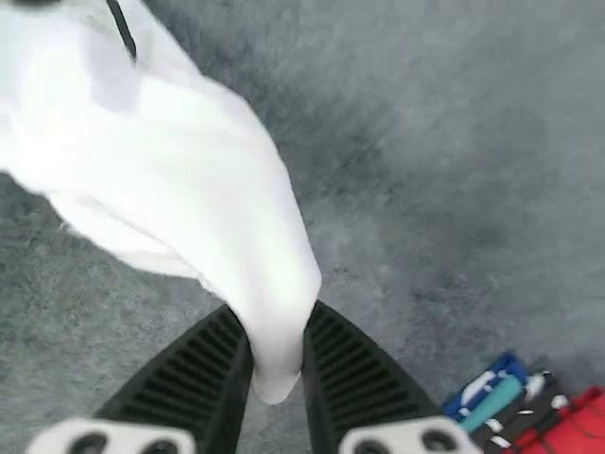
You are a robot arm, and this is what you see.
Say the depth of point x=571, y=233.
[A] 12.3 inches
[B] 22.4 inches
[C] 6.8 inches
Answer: A
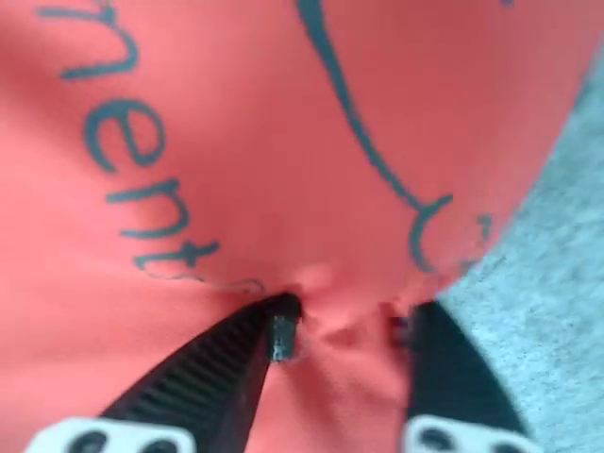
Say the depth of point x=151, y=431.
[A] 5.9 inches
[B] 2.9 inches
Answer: B
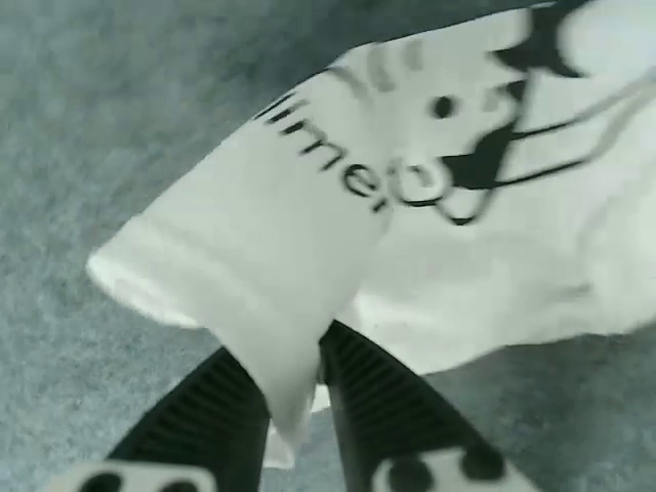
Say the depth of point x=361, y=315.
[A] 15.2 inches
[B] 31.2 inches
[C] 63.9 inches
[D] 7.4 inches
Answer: D
